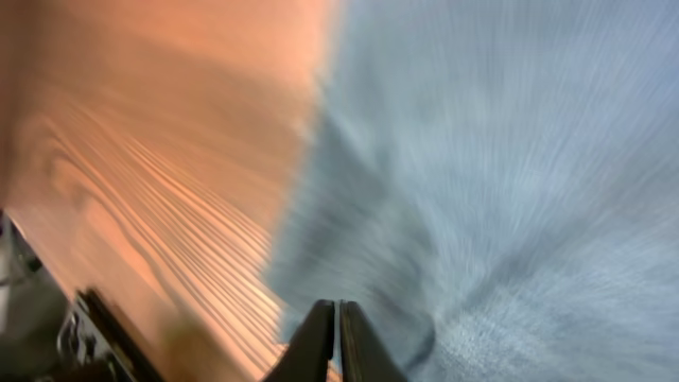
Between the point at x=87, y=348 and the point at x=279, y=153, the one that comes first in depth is the point at x=279, y=153.
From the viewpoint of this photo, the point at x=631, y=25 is 17.0 cm away.
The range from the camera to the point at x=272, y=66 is 29.8 cm.
